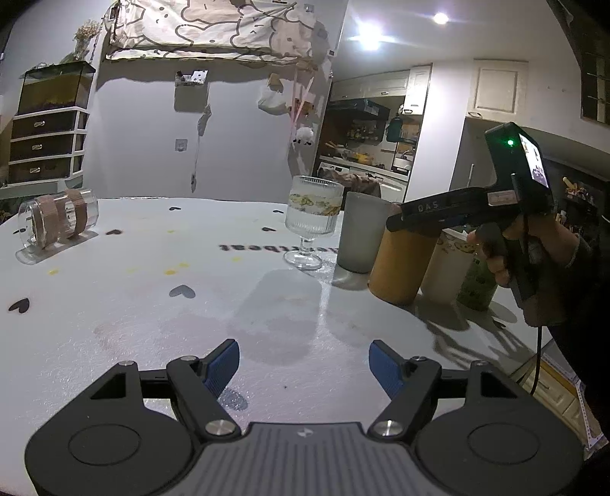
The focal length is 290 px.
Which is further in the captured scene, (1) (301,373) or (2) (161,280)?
(2) (161,280)

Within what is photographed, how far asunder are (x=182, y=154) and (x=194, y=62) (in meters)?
0.439

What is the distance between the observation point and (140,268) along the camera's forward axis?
12.10 inches

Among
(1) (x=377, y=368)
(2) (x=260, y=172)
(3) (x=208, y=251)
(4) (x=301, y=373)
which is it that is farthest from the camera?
(2) (x=260, y=172)

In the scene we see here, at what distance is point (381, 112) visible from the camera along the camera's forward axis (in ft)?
9.137

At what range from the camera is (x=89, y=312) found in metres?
0.212

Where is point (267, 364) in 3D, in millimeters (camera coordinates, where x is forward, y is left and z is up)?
(216, 29, -67)

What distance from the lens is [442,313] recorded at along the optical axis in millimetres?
359

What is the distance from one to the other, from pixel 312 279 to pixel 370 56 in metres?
2.588

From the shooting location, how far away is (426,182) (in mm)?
1948

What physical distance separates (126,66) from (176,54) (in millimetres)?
231

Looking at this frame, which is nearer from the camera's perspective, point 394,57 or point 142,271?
point 142,271

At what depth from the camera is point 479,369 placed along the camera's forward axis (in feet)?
0.271

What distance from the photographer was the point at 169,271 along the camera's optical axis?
31.7 cm

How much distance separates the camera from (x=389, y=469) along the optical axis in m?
0.047

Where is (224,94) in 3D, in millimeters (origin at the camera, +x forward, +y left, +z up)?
(1044, 356, 826)

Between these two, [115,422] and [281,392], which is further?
[281,392]

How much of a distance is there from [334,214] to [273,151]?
1055 mm

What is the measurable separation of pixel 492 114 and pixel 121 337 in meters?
2.090

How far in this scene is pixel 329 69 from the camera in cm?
114.9

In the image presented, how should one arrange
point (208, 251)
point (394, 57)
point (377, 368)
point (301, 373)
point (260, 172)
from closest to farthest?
point (377, 368), point (301, 373), point (208, 251), point (260, 172), point (394, 57)

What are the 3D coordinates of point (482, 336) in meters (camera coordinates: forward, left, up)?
(0.316, -0.234, -0.076)

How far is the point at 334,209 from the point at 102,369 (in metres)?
0.322
